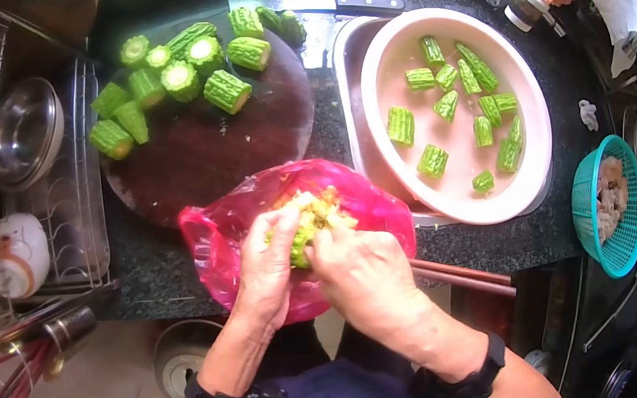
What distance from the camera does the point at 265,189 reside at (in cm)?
38.2

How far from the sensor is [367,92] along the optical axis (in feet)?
1.44

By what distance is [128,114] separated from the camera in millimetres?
353

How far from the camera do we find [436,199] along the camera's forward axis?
1.494 feet

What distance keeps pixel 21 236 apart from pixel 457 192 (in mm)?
696

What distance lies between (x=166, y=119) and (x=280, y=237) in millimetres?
240

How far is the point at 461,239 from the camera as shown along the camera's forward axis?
0.45 meters

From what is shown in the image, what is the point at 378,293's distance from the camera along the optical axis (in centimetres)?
24.9

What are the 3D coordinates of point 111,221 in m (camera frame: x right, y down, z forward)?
(-0.322, 0.027, 0.419)

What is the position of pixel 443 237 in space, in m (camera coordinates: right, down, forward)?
(0.190, 0.051, 0.449)

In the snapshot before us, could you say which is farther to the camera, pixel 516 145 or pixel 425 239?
pixel 516 145

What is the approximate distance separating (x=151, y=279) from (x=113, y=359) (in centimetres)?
53.4

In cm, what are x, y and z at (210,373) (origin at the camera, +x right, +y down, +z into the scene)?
(-10.0, 16.8, 25.6)

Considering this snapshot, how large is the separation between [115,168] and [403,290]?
402 mm

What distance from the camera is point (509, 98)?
49.9 cm

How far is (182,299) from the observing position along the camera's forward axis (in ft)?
1.37

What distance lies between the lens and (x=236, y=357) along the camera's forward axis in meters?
0.26

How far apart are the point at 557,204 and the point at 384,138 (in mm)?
364

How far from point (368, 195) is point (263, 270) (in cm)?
15.9
